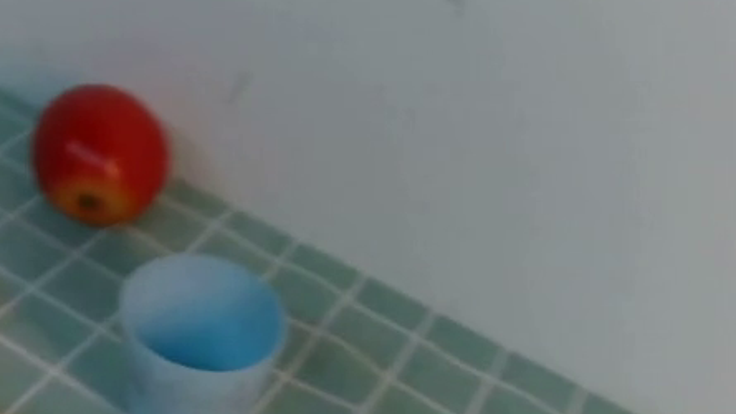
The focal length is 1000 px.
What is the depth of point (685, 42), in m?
0.454
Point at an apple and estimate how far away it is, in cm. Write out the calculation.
Position in the image: (101, 149)
Endpoints: (39, 124), (163, 186)
Size in pixels = √((163 - 39)² + (186 - 124)²) = 139 px
True size ≈ 8.1 cm
Distance = focal length · true size / size in pixels = 1000 · 8.1 / 139 = 58.3 cm
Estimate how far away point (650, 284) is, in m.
0.526
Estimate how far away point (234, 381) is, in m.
0.435
